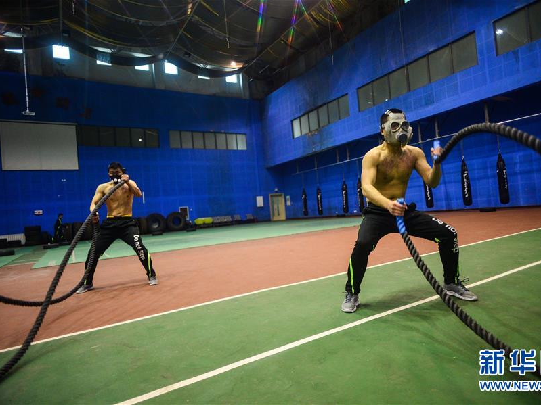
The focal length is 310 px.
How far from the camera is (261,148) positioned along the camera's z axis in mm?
26994

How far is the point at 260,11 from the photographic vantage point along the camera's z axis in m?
14.8

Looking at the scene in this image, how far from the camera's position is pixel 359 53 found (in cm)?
1773

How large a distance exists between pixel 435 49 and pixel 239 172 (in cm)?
1605

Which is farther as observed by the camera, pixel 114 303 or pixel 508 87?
pixel 508 87

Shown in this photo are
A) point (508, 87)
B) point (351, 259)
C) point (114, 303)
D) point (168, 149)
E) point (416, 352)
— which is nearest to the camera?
point (416, 352)

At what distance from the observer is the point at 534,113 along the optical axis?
40.7 ft

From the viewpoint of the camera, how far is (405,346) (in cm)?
220

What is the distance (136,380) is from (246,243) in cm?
820

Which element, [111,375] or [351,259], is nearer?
[111,375]

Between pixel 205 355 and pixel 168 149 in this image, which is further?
pixel 168 149

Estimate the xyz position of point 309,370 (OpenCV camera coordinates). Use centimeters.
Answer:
(25, 108, 200)

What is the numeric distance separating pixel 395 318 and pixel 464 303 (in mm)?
774

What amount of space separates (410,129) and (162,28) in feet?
50.9

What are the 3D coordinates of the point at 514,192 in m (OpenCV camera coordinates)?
(10.54, -0.44, 13.15)

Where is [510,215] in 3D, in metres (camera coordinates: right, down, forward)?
(8.33, 0.45, 10.57)

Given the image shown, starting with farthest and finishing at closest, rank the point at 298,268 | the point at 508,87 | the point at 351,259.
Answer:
the point at 508,87
the point at 298,268
the point at 351,259

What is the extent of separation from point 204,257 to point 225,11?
12.1 m

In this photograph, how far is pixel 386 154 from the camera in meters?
3.21

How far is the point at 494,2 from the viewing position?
12109mm

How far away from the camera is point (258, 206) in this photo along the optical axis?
2633 cm

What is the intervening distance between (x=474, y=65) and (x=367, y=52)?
603 centimetres

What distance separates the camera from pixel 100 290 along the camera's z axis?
4992mm
